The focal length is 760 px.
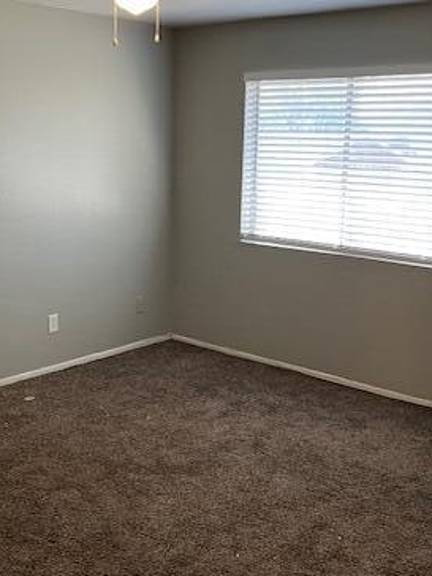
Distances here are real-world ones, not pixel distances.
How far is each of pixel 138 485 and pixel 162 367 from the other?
5.53 feet

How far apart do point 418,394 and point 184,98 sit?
101 inches

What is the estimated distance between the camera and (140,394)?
15.1ft

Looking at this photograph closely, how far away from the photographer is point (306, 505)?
3354 millimetres

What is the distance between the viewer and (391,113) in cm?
449

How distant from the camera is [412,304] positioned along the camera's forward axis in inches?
180

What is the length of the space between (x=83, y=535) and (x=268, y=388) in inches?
78.9

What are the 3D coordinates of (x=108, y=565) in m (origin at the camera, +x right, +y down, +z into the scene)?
(-0.40, 1.04, 2.83)

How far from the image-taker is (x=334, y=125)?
4.75m

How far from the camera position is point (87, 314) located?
5.14 m

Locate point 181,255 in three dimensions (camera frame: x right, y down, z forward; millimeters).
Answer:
(-263, -245, 5659)

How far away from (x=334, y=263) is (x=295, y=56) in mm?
1341

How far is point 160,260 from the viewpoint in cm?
561

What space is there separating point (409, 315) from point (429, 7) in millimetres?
1756

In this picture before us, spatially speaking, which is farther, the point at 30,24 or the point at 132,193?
the point at 132,193

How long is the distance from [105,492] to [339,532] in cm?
102

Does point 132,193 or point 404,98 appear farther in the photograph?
point 132,193

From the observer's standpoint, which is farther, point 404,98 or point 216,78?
point 216,78

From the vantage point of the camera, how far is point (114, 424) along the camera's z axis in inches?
162

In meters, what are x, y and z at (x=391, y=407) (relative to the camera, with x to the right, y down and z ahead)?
(1.03, 0.70, 4.56)

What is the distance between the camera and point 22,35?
437cm
